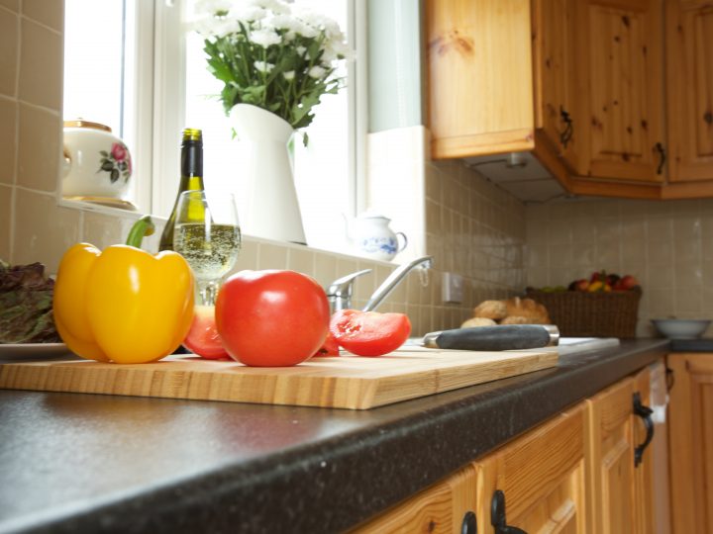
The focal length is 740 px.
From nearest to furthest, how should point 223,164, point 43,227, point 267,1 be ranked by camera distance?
point 43,227 < point 267,1 < point 223,164

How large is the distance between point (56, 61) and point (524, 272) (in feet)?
7.60

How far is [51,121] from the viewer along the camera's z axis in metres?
0.94

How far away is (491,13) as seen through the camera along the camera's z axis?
6.62 feet

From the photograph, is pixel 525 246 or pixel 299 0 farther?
pixel 525 246

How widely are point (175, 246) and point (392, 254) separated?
96 cm

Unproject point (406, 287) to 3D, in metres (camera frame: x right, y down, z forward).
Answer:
(0.13, 0.05, 1.89)

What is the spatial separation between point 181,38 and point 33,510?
1.42 meters

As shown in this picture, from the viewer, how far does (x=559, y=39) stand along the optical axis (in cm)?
219

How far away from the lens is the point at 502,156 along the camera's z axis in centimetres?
209

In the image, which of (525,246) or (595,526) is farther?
(525,246)

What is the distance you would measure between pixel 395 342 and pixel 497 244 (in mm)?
1895

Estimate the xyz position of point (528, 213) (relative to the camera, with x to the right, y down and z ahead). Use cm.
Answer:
(70, -22, 302)

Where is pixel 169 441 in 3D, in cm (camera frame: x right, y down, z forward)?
(-8, 8, 32)

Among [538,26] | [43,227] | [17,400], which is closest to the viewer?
[17,400]

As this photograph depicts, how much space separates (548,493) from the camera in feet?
2.32

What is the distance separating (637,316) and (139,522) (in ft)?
8.56

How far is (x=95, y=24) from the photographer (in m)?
1.33

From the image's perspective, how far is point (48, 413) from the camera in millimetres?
429

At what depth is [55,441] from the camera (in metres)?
0.33

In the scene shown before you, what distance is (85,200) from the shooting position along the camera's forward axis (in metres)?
1.03

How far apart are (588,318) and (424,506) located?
7.25 feet

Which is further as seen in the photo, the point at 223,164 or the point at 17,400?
the point at 223,164
